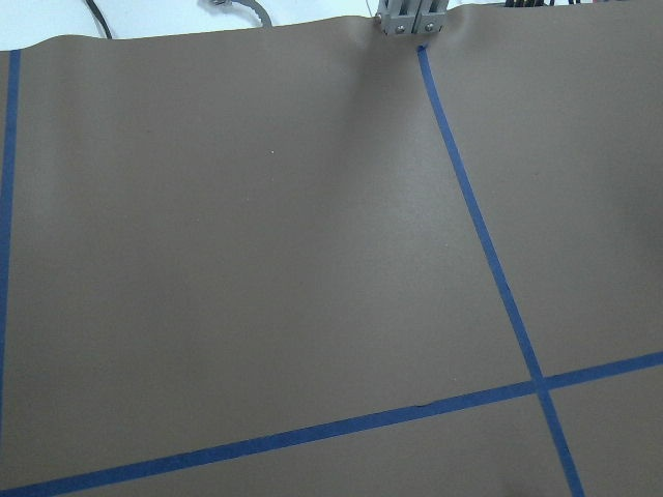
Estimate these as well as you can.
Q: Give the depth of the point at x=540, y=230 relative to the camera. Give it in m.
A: About 0.437 m.
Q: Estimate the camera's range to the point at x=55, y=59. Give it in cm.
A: About 46.3 cm.
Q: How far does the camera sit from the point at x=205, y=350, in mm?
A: About 371 mm.
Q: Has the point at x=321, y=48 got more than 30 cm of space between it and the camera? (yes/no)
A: Yes.
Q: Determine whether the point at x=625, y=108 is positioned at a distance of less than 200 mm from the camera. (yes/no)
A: No.
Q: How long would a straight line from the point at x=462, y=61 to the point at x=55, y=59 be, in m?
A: About 0.408 m.
